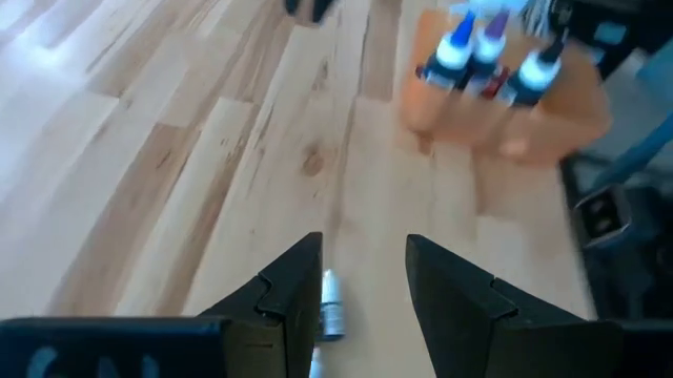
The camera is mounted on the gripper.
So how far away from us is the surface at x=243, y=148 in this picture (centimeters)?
32 cm from the camera.

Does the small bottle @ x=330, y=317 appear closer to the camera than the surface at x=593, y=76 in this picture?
Yep.

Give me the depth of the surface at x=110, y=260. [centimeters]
Close to 25 cm.

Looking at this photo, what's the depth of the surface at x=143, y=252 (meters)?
That's 0.25 m.

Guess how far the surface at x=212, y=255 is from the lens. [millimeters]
I'd estimate 260 mm.

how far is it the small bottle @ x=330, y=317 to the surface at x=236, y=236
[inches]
Somewhere around 4 in.

